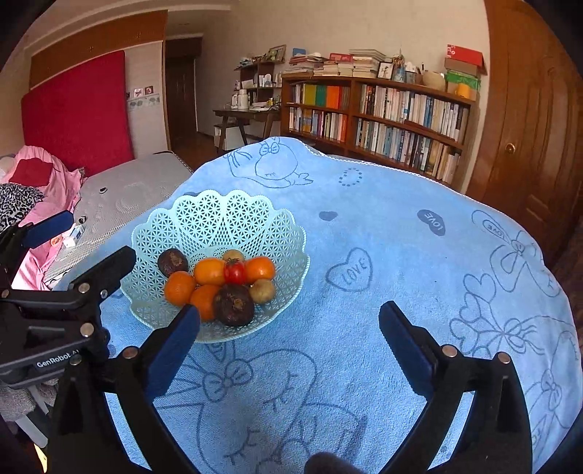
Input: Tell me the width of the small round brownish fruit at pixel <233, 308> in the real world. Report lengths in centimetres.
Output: Just about 3.9 centimetres.
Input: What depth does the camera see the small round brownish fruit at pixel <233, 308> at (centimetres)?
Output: Looks like 19.3 centimetres.
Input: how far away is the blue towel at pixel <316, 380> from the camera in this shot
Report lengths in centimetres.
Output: 17.7 centimetres or so.
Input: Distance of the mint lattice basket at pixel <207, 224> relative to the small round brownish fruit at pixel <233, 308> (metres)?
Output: Estimated: 0.160 metres.
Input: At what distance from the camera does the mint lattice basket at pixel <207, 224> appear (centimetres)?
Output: It's roughly 31.0 centimetres from the lens.
